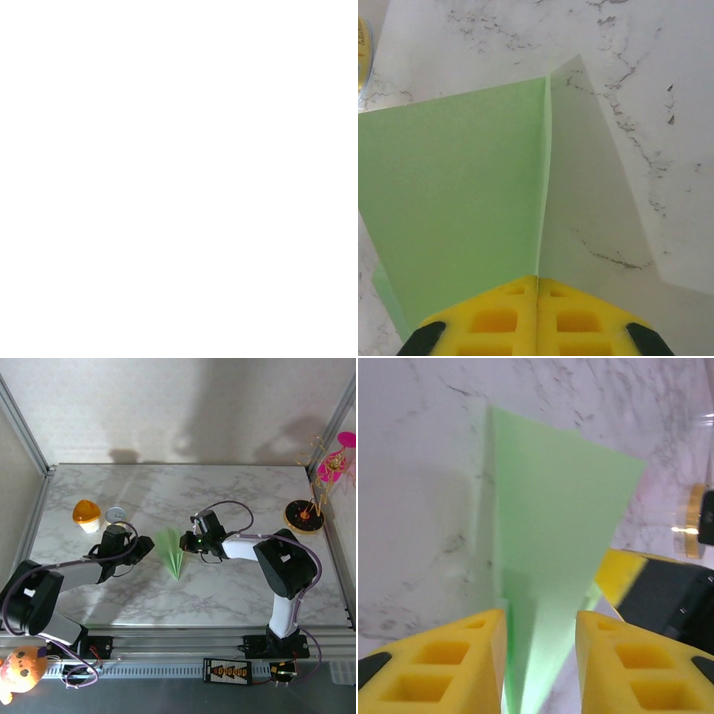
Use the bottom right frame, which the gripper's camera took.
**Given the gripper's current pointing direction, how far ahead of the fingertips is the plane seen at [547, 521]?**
about 66 millimeters

